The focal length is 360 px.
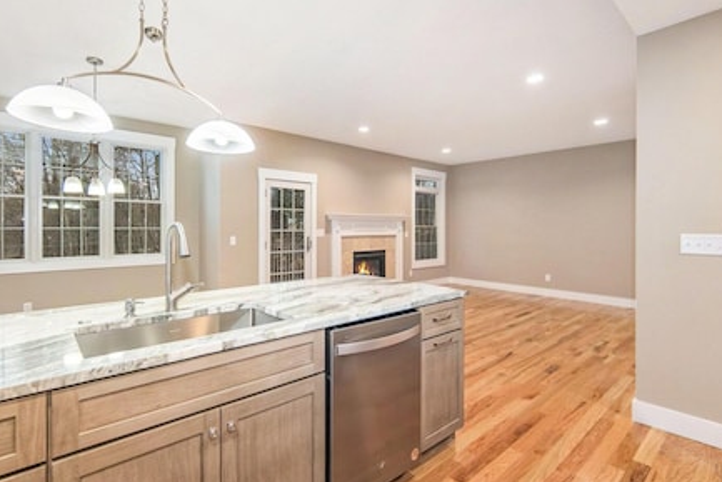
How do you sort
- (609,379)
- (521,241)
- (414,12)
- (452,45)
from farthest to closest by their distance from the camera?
(521,241) → (609,379) → (452,45) → (414,12)

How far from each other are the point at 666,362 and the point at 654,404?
0.29 meters

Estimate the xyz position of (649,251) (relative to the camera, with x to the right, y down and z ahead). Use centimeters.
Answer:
(183, 6, 263)

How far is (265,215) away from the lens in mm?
5149

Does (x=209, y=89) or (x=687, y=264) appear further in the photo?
(x=209, y=89)

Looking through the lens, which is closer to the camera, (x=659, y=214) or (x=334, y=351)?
(x=334, y=351)

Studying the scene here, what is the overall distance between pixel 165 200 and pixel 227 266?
1.23 metres

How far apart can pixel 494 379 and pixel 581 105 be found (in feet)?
10.7

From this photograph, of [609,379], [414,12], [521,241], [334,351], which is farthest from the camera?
[521,241]

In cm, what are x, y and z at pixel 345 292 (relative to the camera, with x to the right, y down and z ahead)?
(-12, 30, 215)

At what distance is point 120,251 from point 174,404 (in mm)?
4135

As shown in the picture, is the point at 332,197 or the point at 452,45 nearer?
the point at 452,45

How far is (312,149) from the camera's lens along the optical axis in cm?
565

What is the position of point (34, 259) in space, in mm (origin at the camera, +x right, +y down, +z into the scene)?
(-3708, 204, 3654)

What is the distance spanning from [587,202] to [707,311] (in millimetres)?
4675

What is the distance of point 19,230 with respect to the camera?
11.8 feet

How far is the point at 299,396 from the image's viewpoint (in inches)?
56.9

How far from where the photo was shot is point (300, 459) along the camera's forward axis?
1462 millimetres

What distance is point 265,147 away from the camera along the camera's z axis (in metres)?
5.04

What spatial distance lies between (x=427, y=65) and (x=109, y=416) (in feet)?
10.7

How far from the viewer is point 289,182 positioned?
213 inches

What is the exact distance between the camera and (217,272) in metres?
4.67

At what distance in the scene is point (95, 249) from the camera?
414 centimetres
